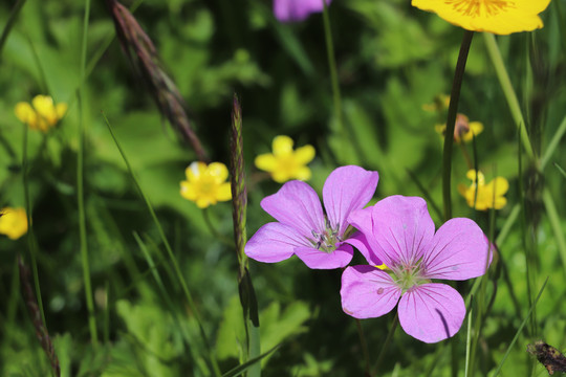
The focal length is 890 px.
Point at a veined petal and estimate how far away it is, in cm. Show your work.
Location: (401, 229)
Opposite edges: (399, 263), (403, 196)
Size in the image = √((403 − 399)² + (263 − 196)²) = 67 px
Physical size ≈ 1.5 cm
Depth = focal length × physical size ÷ size in the image = 890 × 1.5 ÷ 67 = 19.9 cm
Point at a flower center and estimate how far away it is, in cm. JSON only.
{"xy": [326, 239], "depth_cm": 20.4}
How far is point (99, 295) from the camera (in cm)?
34.0
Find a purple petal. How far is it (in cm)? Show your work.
Location: (457, 251)
Opposite edges: (426, 271), (484, 235)
Size in the image = √((484 − 426)² + (271 − 235)²) = 68 px
Physical size ≈ 1.5 cm
Depth = focal length × physical size ÷ size in the image = 890 × 1.5 ÷ 68 = 19.6 cm
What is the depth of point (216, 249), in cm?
34.9
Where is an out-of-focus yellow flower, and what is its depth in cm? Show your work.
Location: (286, 160)
Opposite edges: (255, 160), (311, 160)
Size in the image = 311 − 255 = 56 px
Physical size ≈ 1.9 cm
Depth = focal length × physical size ÷ size in the image = 890 × 1.9 ÷ 56 = 30.2 cm
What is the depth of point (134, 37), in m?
0.243
